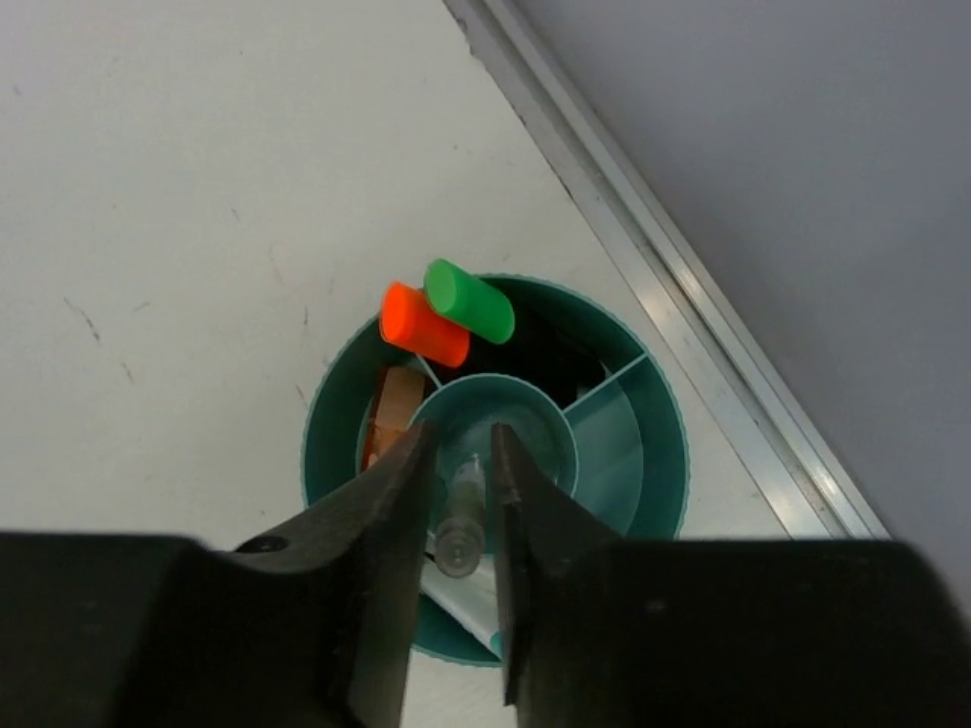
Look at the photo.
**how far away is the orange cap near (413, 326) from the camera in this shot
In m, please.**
The orange cap near (413, 326) sits about 0.216 metres away.

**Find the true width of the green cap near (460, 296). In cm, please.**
1.7 centimetres

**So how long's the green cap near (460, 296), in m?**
I'd say 0.039 metres.

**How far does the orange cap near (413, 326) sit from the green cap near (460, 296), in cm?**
Close to 2.1 centimetres.

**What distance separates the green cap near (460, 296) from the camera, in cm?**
21.0 centimetres.

